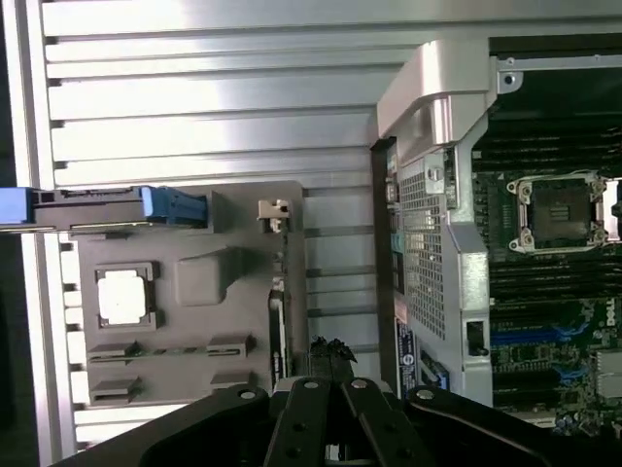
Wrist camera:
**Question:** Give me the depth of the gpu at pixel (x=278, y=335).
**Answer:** about 30.2 centimeters

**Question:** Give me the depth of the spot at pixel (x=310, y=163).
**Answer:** about 37.8 centimeters

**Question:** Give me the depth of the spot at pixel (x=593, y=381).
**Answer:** about 37.4 centimeters

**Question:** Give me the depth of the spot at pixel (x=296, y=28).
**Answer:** about 37.3 centimeters

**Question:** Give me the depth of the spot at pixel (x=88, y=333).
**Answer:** about 36.8 centimeters

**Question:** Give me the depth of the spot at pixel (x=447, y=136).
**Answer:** about 22.0 centimeters

